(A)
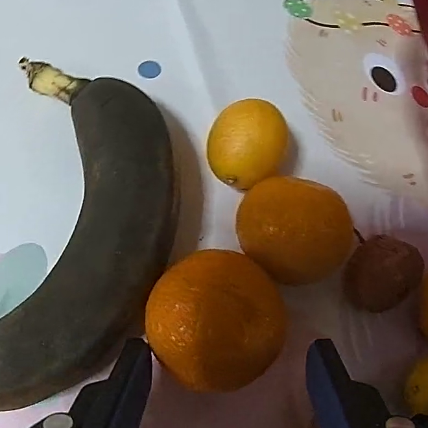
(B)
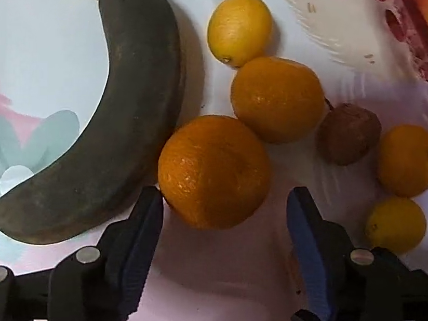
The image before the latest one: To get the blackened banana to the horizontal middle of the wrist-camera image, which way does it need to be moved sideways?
right
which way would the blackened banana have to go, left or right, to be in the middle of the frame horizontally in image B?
right
